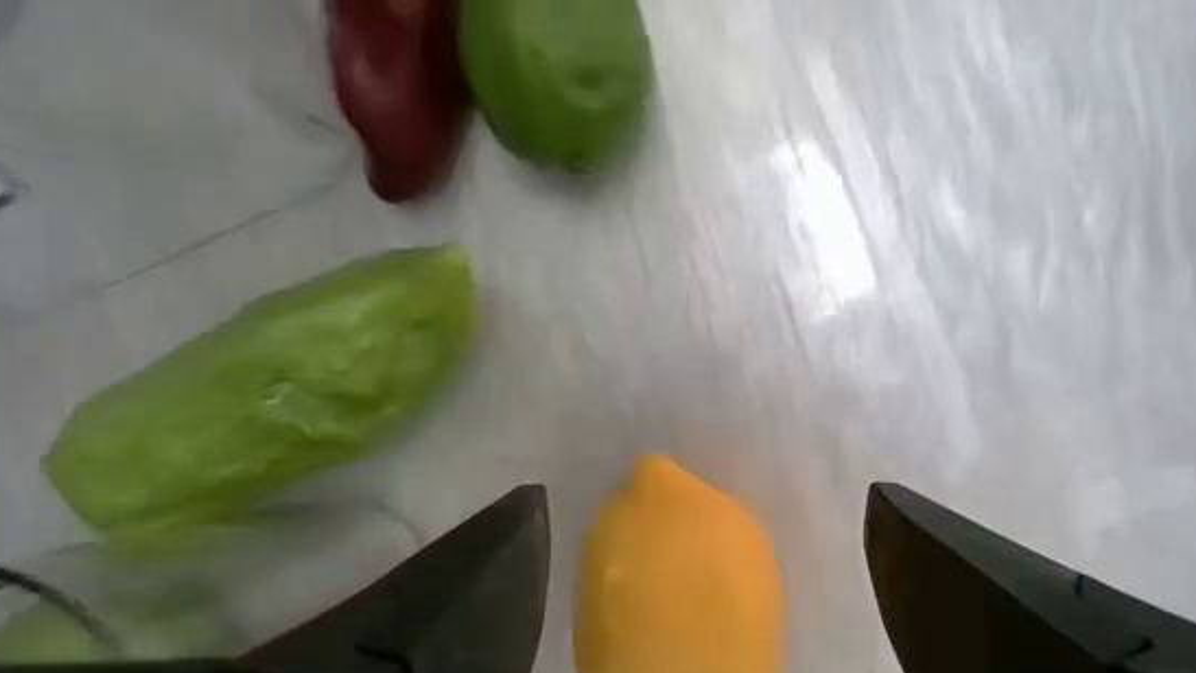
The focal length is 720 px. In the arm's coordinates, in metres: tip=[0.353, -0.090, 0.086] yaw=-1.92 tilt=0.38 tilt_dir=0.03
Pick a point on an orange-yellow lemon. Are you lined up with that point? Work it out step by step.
Orange-yellow lemon: pixel (678, 617)
Going straight down, the gripper lands at: (730, 462)
Offset right in the image ≈ -0.008 m
Offset up in the image ≈ -0.026 m
Image right, in the arm's axes = (cos(yaw), sin(yaw)) = (cos(-1.92), sin(-1.92)) = (-0.342, -0.940)
Image up, in the arm's axes = (-sin(yaw), cos(yaw)) = (0.940, -0.342)
Move = offset right × image right + offset up × image up = -0.008 × (-0.342, -0.940) + (-0.026) × (0.940, -0.342) = (-0.022, 0.016) m
Target = tip + move = (0.353, -0.090) + (-0.022, 0.016) = (0.331, -0.074) m
Length of the move = √((-0.022)² + 0.016²) = 0.027 m
Lined up (within 0.02 m)? 0.027 ≥ 0.02, so no
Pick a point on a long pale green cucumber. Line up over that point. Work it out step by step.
Long pale green cucumber: pixel (263, 394)
Going straight down, the gripper lands at: (730, 462)
Offset right in the image ≈ -0.109 m
Offset up in the image ≈ 0.019 m
Image right, in the arm's axes = (cos(yaw), sin(yaw)) = (cos(-1.92), sin(-1.92)) = (-0.342, -0.940)
Image up, in the arm's axes = (-sin(yaw), cos(yaw)) = (0.940, -0.342)
Move = offset right × image right + offset up × image up = -0.109 × (-0.342, -0.940) + 0.019 × (0.940, -0.342) = (0.055, 0.096) m
Target = tip + move = (0.353, -0.090) + (0.055, 0.096) = (0.408, 0.006) m
Length of the move = √(0.055² + 0.096²) = 0.111 m
Lined up before the move (within 0.02 m)? 0.111 ≥ 0.02, so no
